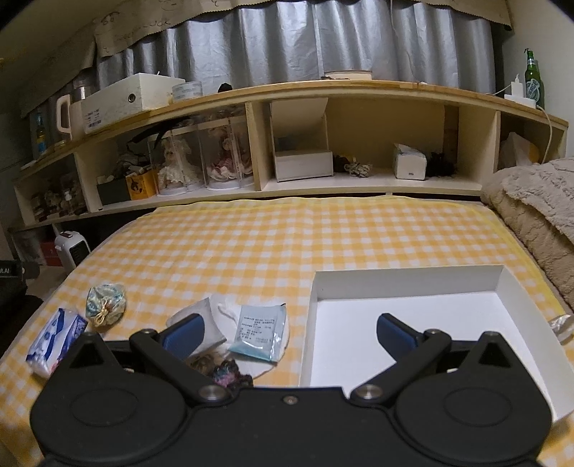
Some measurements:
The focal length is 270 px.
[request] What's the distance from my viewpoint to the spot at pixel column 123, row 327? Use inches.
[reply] Somewhere near 14.0 in.
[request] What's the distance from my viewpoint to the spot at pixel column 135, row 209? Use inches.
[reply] Somewhere near 31.1 in.
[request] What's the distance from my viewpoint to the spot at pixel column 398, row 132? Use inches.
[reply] Somewhere near 31.8 in.
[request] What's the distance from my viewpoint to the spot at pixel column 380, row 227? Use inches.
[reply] Somewhere near 21.6 in.
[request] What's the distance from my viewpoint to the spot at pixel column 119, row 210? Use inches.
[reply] Somewhere near 31.4 in.
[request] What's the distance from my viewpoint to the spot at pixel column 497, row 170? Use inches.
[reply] Somewhere near 23.2 in.
